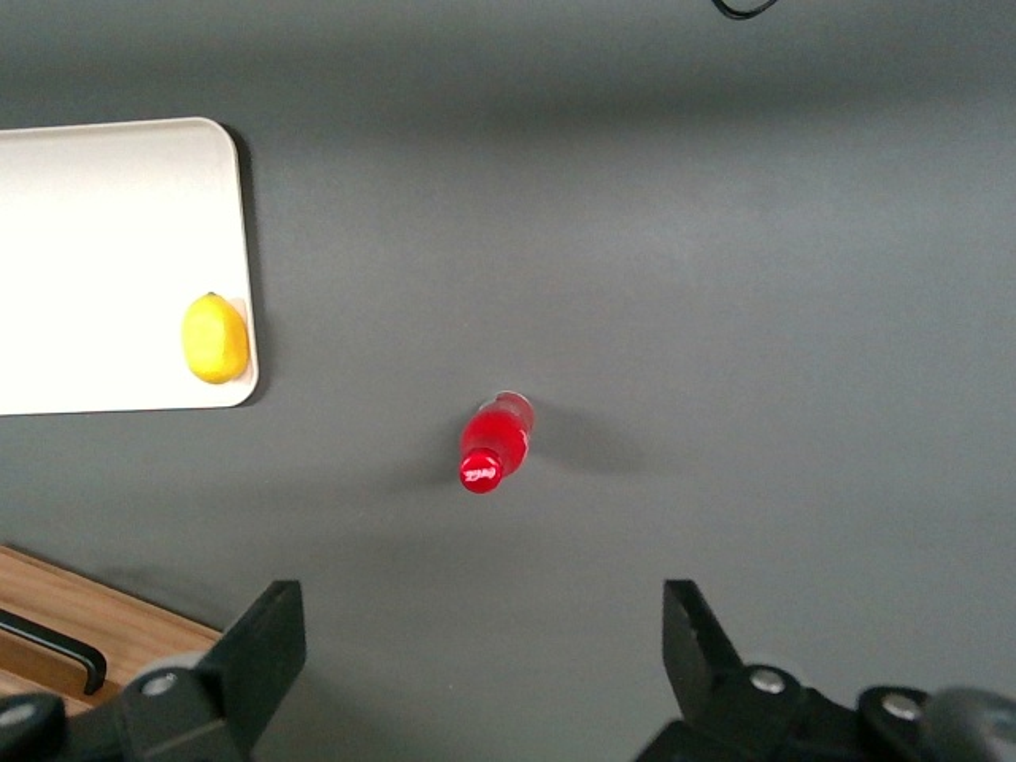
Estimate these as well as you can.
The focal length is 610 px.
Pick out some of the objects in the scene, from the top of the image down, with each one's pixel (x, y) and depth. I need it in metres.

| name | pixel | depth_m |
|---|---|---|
| white tray | [108, 232] | 0.581 |
| yellow lemon | [215, 334] | 0.547 |
| red bottle | [494, 443] | 0.422 |

